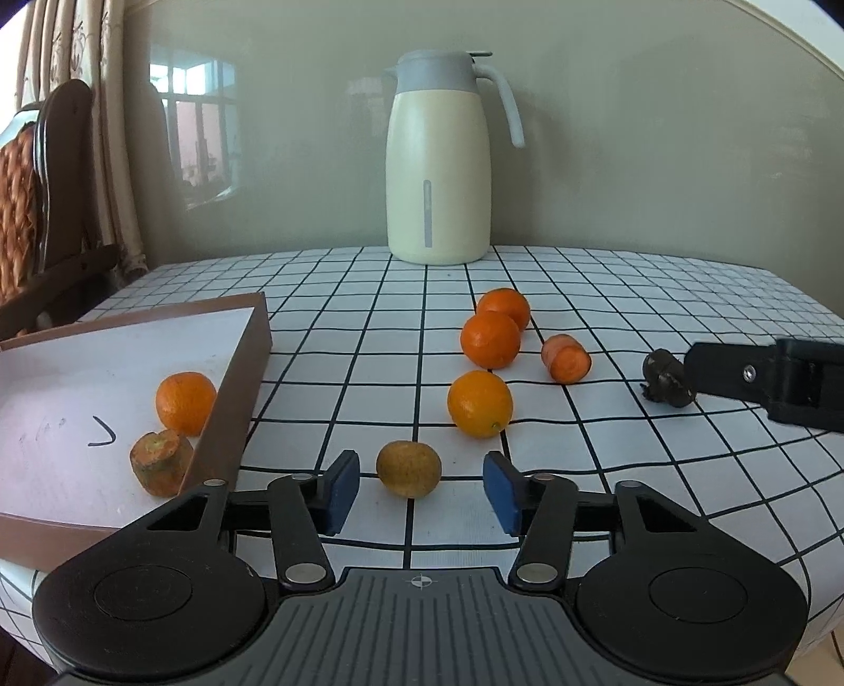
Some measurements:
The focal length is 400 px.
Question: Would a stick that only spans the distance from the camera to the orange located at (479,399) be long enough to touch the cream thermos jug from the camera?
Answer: no

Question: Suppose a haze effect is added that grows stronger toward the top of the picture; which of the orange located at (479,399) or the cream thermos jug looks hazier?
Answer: the cream thermos jug

